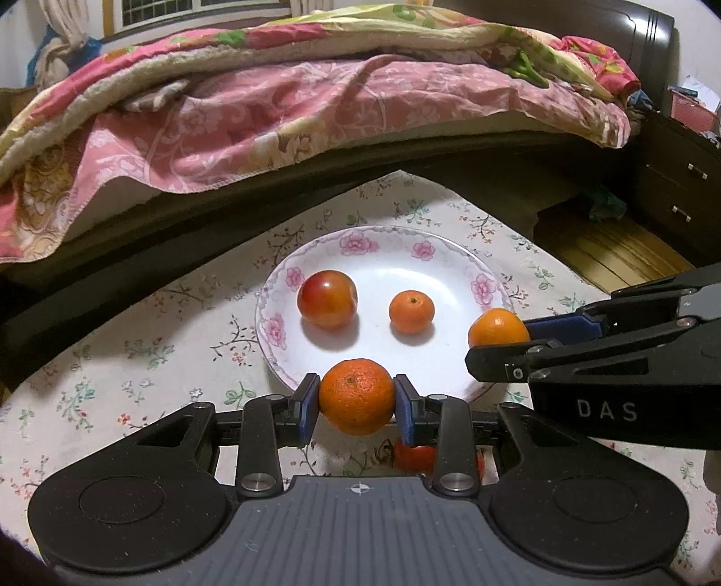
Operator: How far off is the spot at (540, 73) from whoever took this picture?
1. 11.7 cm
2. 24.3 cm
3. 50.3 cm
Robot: 3
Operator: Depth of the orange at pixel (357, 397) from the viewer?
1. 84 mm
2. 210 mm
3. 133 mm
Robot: 3
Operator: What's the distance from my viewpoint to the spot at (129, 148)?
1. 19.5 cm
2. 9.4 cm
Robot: 1
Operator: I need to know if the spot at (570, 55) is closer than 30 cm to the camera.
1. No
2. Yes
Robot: 1
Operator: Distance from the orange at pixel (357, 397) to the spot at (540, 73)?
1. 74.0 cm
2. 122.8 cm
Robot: 1
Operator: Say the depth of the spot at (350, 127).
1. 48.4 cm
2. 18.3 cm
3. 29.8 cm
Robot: 3
